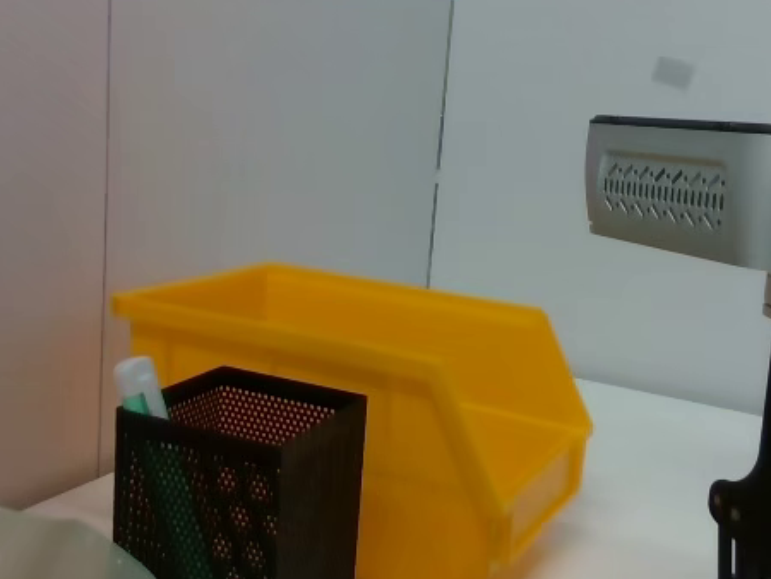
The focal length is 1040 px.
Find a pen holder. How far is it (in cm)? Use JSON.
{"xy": [235, 542], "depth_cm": 38.0}
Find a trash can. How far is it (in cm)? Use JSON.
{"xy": [382, 413], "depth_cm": 46.9}
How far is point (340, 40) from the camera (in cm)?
76.5
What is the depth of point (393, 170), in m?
0.87
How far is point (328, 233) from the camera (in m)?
0.80
